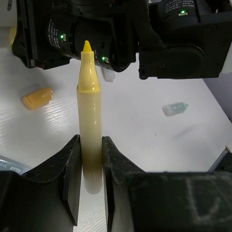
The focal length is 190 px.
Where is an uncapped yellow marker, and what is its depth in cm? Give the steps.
Position in the image: (89, 116)
Endpoints: (79, 118), (101, 116)
Span in the image = √((101 − 79)² + (118 − 116)²) = 22 px
Real span ≈ 1.3 cm
Depth = focal length × real span / span in the image = 190 × 1.3 / 22 = 11.2 cm
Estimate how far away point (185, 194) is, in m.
0.032
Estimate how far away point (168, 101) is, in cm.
49.0
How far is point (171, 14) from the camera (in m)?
0.161
